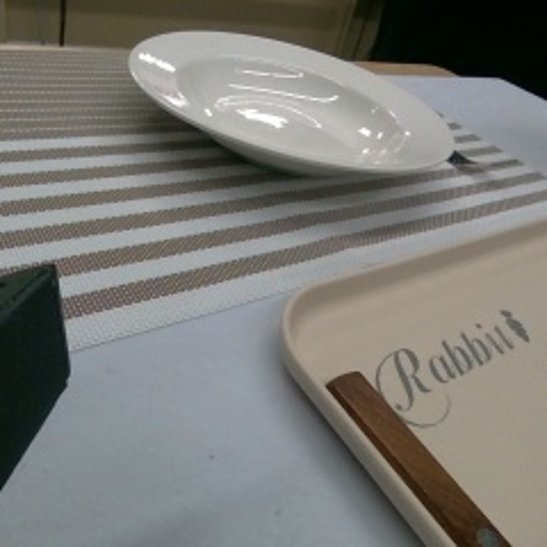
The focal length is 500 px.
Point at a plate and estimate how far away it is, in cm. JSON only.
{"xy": [288, 96], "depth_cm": 38.3}
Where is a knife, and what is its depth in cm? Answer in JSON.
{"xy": [411, 463], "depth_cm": 14.5}
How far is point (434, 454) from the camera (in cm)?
16.6
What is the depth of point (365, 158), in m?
0.328
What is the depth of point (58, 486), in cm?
13.3
